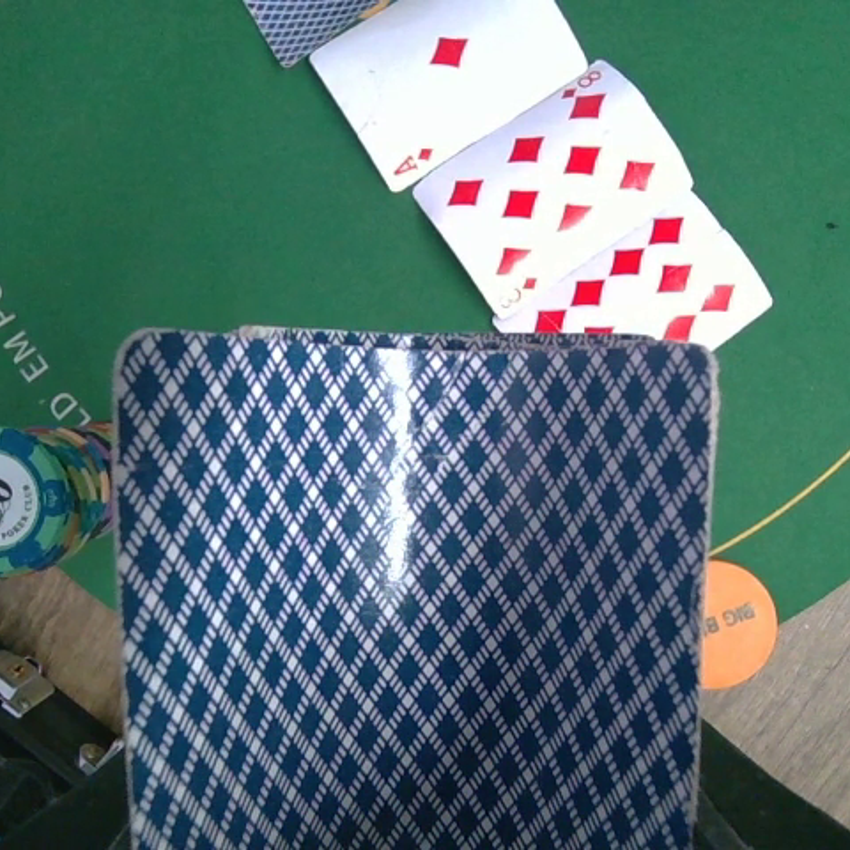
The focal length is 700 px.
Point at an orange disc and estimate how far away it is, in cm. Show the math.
Position in the image: (739, 627)
Edges: (739, 681), (742, 568)
Apparent span = sqrt((742 - 739)^2 + (681 - 568)^2) = 113 px
Actual span ≈ 4.3 cm
Depth = focal length * actual span / apparent span = 700 * 4.3 / 113 = 26.6 cm
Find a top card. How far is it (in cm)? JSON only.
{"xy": [427, 75], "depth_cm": 25.0}
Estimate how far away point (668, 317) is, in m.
0.249
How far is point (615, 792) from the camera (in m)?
0.060
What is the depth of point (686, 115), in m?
0.250
